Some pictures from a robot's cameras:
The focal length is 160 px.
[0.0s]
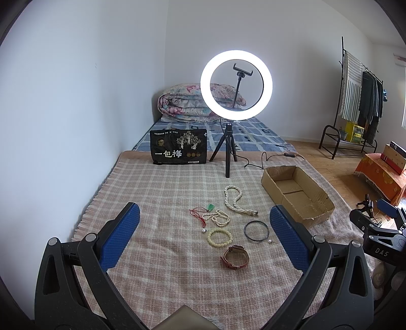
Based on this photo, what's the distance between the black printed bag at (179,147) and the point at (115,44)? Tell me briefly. approx 56cm
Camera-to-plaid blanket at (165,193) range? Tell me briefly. 49cm, roughly.
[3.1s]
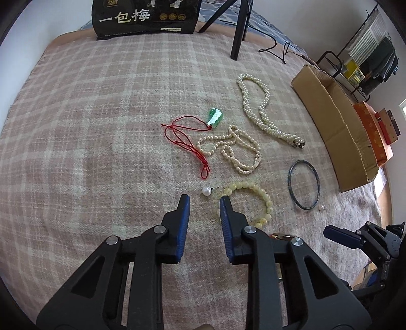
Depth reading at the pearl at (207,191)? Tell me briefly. About 14cm.
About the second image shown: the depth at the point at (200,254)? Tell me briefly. Depth: 12cm.
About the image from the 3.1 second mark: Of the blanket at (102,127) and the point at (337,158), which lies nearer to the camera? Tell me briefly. The blanket at (102,127), it seems.
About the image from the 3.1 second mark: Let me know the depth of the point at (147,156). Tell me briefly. Close to 14cm.
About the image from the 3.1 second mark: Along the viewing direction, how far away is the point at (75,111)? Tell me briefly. 14cm, roughly.
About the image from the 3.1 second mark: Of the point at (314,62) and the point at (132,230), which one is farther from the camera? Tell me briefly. Probably the point at (314,62).
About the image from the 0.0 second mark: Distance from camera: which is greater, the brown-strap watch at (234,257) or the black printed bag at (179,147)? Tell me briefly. The black printed bag.
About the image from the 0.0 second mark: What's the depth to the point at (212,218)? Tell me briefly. Around 41cm.
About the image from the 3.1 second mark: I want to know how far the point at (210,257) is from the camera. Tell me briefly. That's 12cm.
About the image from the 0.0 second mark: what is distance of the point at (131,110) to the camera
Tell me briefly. 78cm or so.
